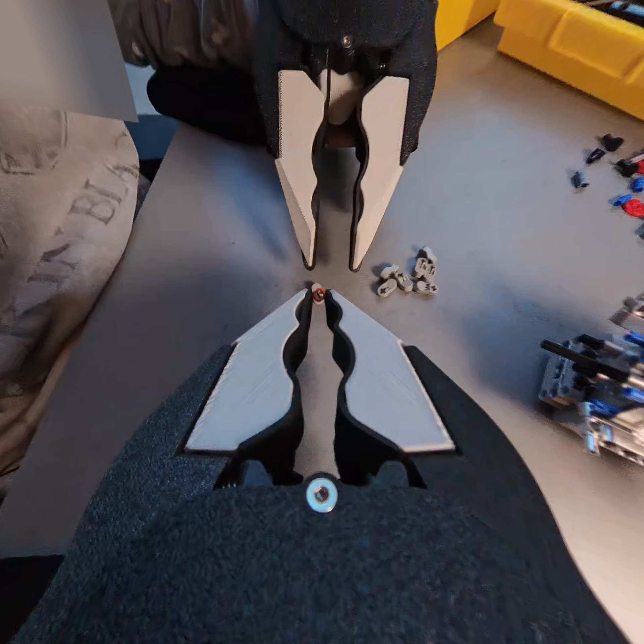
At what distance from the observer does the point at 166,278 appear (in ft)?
0.691

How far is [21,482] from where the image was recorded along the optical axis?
0.162 metres

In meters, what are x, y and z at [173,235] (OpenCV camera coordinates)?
(-0.123, -0.072, 0.225)

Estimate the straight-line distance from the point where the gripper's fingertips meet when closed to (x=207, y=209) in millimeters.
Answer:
153

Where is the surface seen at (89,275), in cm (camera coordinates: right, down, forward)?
(-16.8, -3.4, 19.5)

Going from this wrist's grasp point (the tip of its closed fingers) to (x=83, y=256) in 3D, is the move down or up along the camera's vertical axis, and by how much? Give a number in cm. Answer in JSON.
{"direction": "up", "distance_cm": 3.3}

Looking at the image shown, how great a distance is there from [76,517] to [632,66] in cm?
51.8

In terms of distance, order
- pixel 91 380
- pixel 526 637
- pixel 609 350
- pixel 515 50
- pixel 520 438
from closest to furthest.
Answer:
pixel 526 637 → pixel 609 350 → pixel 520 438 → pixel 91 380 → pixel 515 50

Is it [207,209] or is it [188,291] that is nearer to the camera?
[188,291]

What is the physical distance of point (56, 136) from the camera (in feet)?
0.608

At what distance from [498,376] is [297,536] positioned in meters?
0.174

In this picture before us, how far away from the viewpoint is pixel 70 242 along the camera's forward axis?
19.2cm

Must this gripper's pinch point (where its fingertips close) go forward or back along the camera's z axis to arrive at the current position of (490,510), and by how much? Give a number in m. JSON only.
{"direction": "back", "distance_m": 0.099}

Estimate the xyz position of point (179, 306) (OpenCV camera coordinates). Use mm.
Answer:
(-106, -12, 201)

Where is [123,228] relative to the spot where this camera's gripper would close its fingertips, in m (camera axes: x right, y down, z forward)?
(-0.160, -0.061, 0.066)

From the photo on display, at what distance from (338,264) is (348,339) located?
12.1 cm

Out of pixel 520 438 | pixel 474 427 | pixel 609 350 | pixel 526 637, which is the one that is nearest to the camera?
pixel 526 637

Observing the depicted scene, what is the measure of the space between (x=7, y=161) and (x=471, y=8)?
17.22 inches

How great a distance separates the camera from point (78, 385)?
0.599 ft

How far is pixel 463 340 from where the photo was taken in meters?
0.184

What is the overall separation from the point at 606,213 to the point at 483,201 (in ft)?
0.310

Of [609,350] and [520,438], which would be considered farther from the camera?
[520,438]

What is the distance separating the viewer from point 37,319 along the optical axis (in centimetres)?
17.6

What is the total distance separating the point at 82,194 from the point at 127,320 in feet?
0.338

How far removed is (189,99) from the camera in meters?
0.264

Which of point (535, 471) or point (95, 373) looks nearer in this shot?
point (535, 471)

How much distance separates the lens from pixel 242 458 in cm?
6.3
